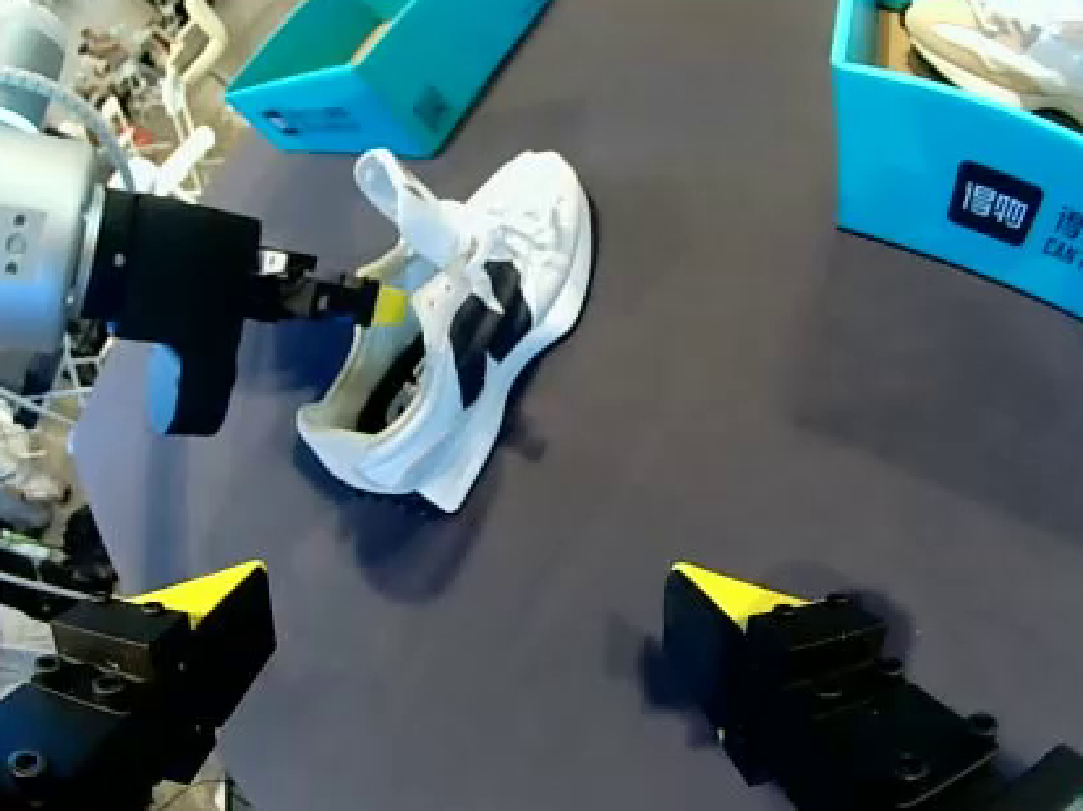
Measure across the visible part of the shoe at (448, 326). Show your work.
Physical size: about 22.4 cm
Edge pixels: (408, 494), (482, 186)
Size in the image = sqrt((482 - 408)^2 + (494 - 186)^2) = 317 px
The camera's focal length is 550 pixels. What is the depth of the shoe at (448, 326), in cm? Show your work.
Distance = focal length * physical size / size in the image = 550 * 22.4 / 317 = 38.9 cm
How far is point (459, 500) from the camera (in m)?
0.377
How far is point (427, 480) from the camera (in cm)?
36.3
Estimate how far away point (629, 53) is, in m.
0.479
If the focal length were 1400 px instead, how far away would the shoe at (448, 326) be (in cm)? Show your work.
Distance = focal length * physical size / size in the image = 1400 * 22.4 / 317 = 98.9 cm
